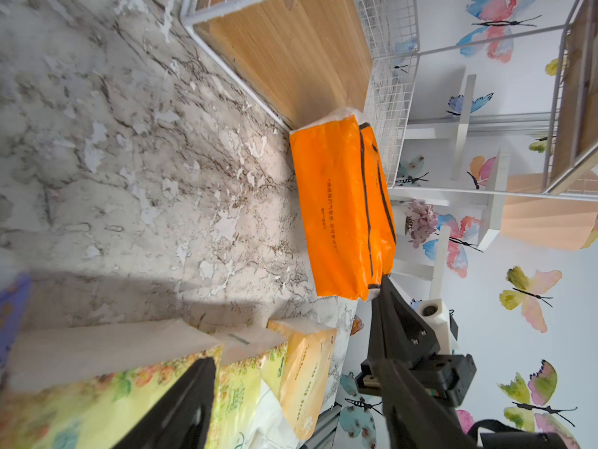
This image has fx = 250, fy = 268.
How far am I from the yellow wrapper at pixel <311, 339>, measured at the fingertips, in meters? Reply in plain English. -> The gap from the gripper tips to the yellow wrapper at pixel <311, 339> is around 0.193 m.
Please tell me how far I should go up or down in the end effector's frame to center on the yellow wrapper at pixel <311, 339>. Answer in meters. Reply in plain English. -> For the arm to point straight at the yellow wrapper at pixel <311, 339>, its up/down shift in the gripper frame is 0.138 m down.
